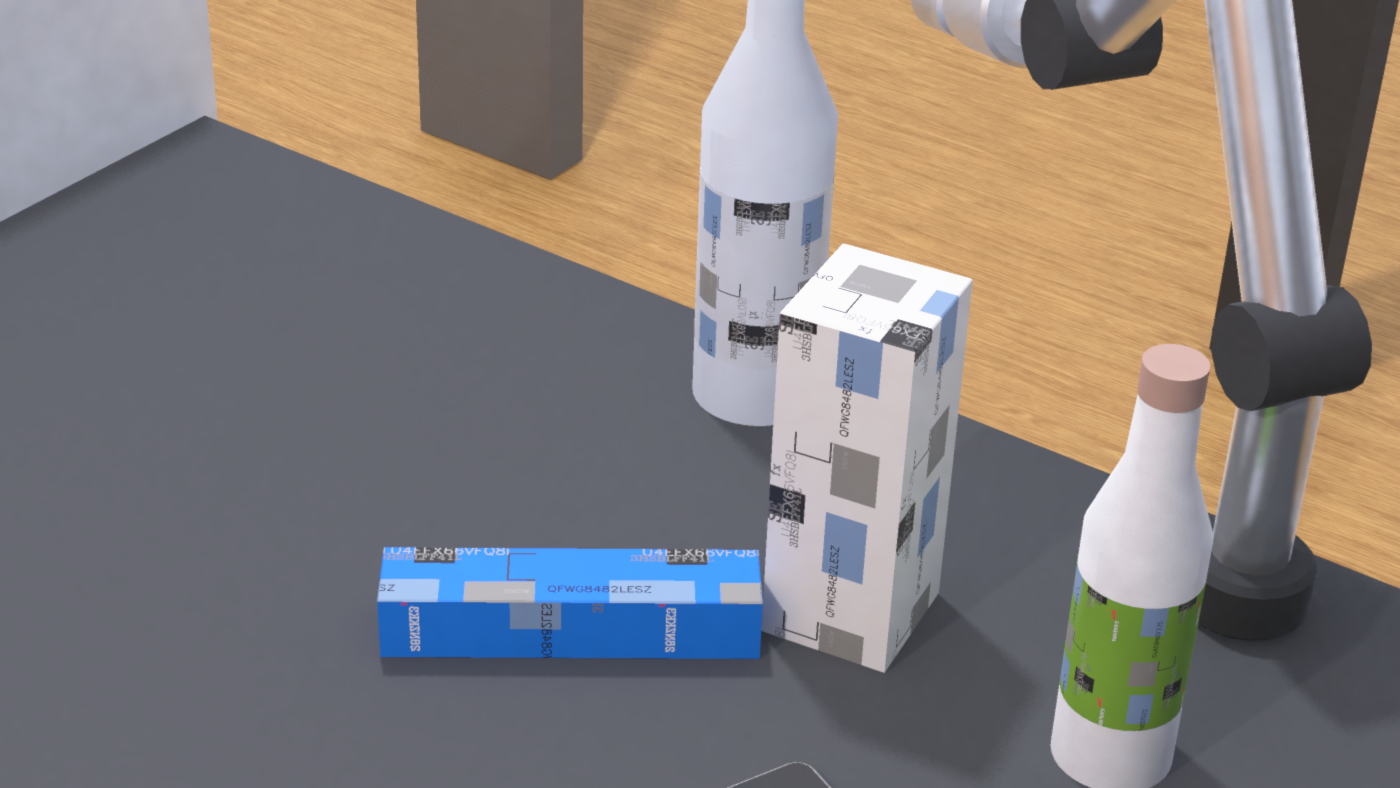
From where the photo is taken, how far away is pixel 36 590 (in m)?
1.299

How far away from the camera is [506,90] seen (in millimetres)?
3009

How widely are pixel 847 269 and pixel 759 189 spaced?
0.159 metres

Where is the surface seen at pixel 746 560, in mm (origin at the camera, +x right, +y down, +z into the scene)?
(24, 86, 1278)

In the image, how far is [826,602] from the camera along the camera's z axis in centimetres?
125.8

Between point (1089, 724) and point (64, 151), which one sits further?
point (64, 151)

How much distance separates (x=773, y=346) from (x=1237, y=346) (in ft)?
0.973

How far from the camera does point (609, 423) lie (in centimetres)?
144.3

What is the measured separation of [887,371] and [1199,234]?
6.212 feet

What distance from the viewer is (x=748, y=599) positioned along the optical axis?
1251 millimetres

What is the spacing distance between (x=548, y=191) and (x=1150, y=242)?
0.733m

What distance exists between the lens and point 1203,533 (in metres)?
1.126

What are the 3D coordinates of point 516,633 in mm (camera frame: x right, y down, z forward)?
(-94, 122, 1256)

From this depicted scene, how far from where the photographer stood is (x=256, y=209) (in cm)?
163.6

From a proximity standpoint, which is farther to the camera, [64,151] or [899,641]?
[64,151]

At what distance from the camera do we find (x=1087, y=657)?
3.815 ft

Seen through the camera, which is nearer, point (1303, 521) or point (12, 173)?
point (12, 173)
